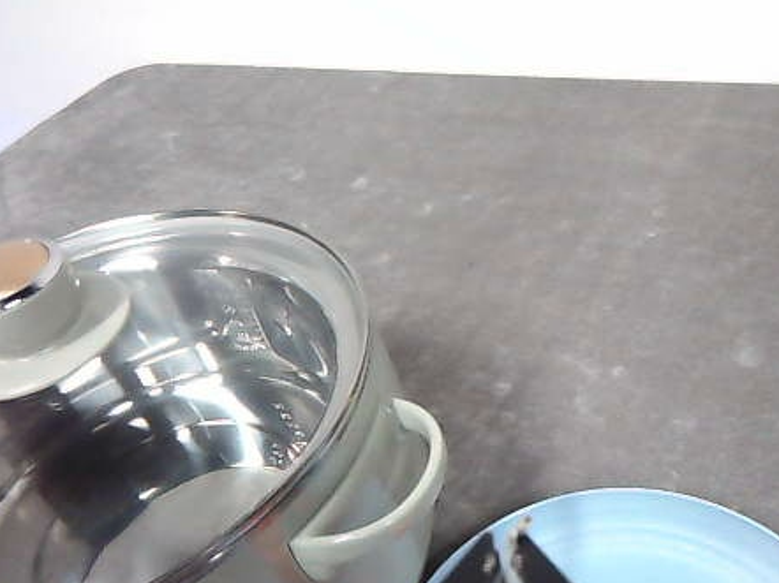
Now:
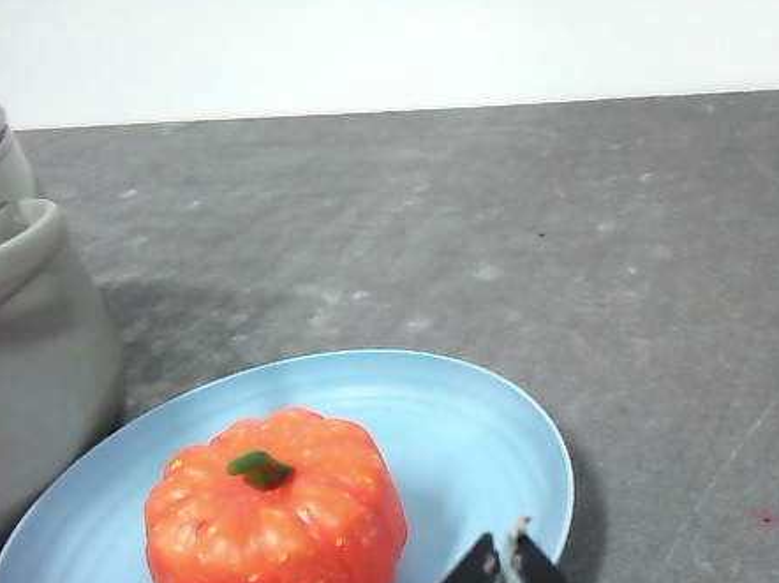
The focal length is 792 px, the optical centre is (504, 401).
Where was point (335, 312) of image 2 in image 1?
[597, 393]
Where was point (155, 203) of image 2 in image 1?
[389, 203]
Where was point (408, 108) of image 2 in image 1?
[627, 75]
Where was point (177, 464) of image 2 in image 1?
out of view
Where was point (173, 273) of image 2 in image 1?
[427, 313]
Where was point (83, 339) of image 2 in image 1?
hidden
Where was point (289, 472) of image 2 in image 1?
out of view
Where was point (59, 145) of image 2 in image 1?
[270, 95]
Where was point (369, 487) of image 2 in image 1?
out of view
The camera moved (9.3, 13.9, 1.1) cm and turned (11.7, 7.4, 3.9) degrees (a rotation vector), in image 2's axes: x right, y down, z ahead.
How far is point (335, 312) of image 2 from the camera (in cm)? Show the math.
Match in image 1: (597, 393)
Lens distortion: small
Corrected for the turn = (597, 393) rotated by (-11.7, -7.4, -3.9) degrees = (500, 553)
Parallax in y = 553 - 312 = 241 px
Pixels from centre = 553 - 401 = 152 px
Depth = (focal length × move down - pixels from centre × move ahead) / parallax = (792 × 13.9 - 152 × 1.1) / 241 = (11008.8 - 167.2) / 241 = 10841.6 / 241 = 45.0 cm
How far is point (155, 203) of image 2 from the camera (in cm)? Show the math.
Match in image 1: (389, 203)
Lens distortion: small
Corrected for the turn = (389, 203) rotated by (-11.7, -7.4, -3.9) degrees = (279, 377)
Parallax in y = 377 - 203 = 174 px
Pixels from centre = 377 - 401 = -24 px
Depth = (focal length × move down - pixels from centre × move ahead) / parallax = (792 × 13.9 - (-24) × 1.1) / 174 = (11008.8 - (-26.4)) / 174 = 11035.2 / 174 = 63.4 cm
